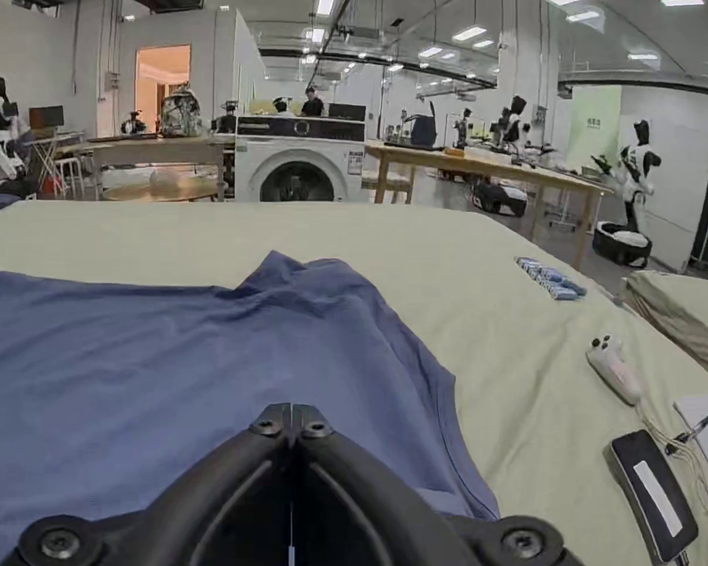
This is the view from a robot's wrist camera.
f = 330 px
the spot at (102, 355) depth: 30.2cm.
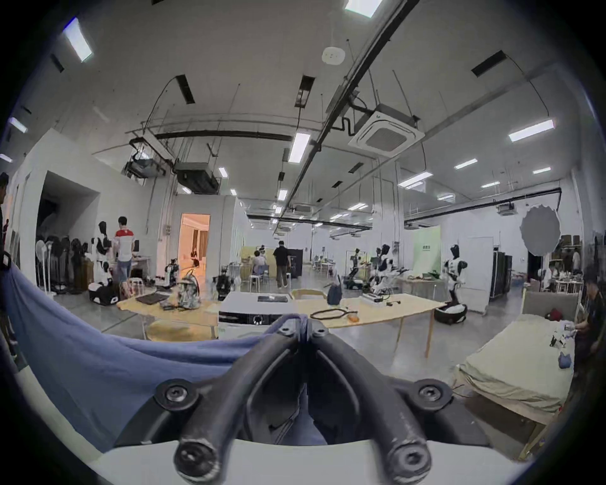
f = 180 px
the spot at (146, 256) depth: 430.4cm.
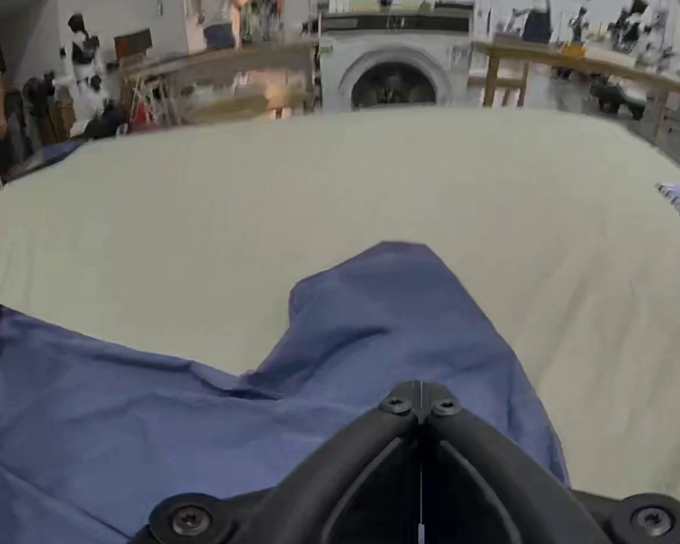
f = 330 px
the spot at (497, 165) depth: 48.5cm.
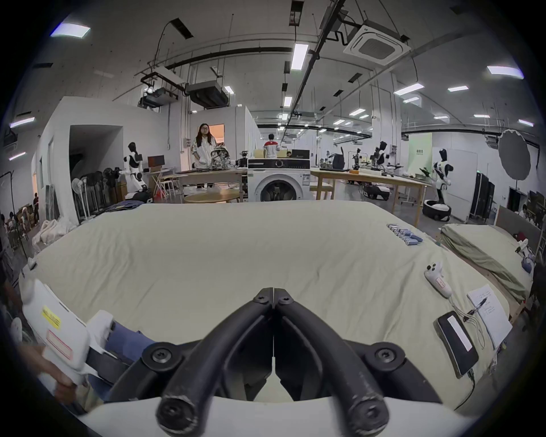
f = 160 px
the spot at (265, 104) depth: 749.7cm.
